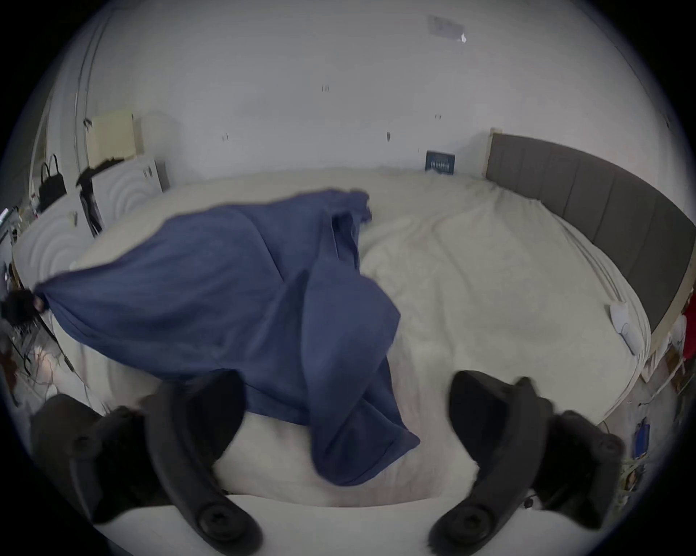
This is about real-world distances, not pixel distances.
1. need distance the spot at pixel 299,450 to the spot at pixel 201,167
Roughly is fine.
1.63 m
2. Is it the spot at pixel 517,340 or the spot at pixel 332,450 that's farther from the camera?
the spot at pixel 517,340
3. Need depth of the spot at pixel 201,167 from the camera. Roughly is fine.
1.05 m
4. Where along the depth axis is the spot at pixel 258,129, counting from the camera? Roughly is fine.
0.93 m
